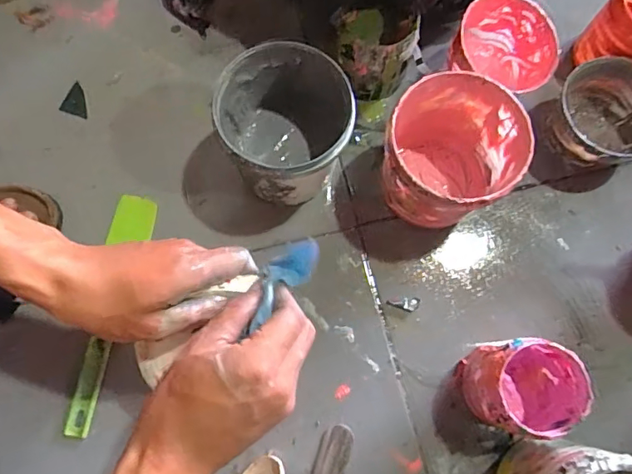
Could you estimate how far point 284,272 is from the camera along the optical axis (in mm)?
359

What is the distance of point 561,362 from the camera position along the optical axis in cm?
46.6

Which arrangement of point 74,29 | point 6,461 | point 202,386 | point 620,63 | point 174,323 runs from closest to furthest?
1. point 202,386
2. point 174,323
3. point 6,461
4. point 620,63
5. point 74,29

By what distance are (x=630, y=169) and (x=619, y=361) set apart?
0.708 ft

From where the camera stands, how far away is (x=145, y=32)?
0.602 metres

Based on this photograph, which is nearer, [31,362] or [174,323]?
[174,323]

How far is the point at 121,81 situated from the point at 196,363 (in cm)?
41.2

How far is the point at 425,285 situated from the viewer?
21.58 inches

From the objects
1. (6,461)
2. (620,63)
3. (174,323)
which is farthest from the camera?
(620,63)

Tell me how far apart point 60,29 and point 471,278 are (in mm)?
554

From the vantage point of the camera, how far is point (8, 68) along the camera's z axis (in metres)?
0.590

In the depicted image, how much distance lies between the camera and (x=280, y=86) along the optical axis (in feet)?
1.731

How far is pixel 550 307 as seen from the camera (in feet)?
1.758

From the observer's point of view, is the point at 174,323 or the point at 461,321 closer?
the point at 174,323

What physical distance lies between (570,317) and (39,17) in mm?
691

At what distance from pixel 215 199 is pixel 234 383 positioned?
0.301 meters

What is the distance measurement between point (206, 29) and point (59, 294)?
40.3cm

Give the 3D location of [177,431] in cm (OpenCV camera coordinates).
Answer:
(-8.1, 11.3, 29.6)

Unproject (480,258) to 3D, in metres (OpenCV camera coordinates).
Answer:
(0.179, 0.023, 0.554)

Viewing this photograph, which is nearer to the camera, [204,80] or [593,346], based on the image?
[593,346]

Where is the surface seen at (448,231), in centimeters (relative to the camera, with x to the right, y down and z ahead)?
(14.5, -0.6, 55.4)

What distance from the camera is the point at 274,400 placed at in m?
0.298

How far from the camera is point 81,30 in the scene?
60.0 centimetres
